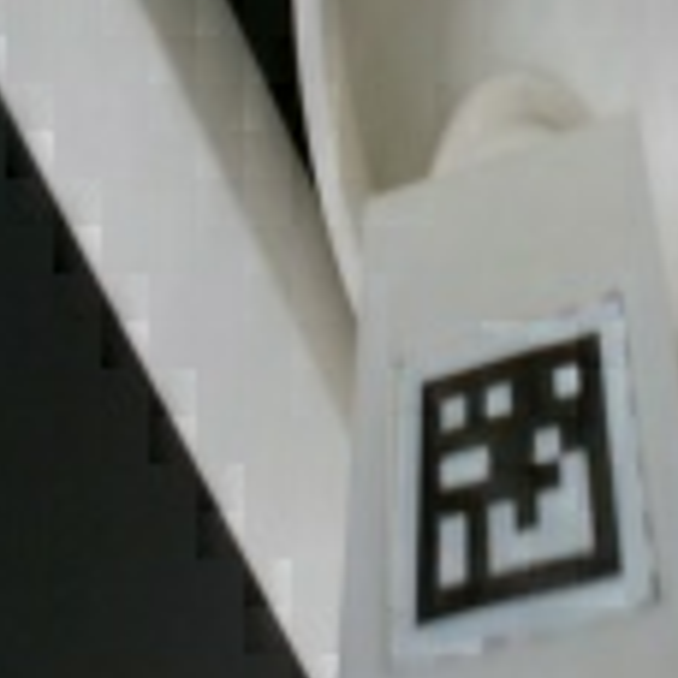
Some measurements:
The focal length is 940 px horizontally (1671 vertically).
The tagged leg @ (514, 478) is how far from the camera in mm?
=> About 94 mm.
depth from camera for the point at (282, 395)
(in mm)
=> About 139 mm.
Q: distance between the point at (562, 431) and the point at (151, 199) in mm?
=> About 64 mm.
